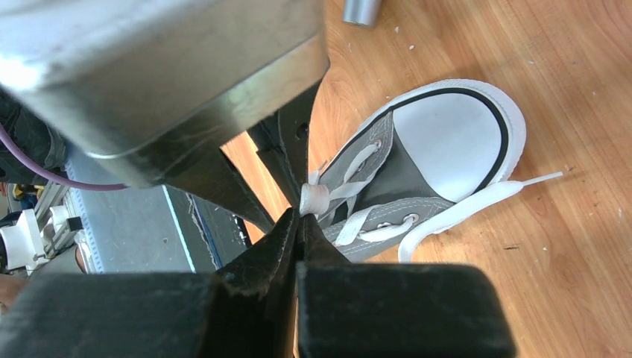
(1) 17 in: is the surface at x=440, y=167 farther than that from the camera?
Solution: No
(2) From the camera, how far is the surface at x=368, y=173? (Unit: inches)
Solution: 8.0 in
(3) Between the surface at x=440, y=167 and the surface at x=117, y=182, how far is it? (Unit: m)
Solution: 0.553 m
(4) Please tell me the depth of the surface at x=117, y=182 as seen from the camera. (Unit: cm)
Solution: 55.1 cm
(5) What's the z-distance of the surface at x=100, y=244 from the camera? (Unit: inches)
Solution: 25.2 in
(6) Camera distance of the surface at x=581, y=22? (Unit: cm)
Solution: 16.9 cm
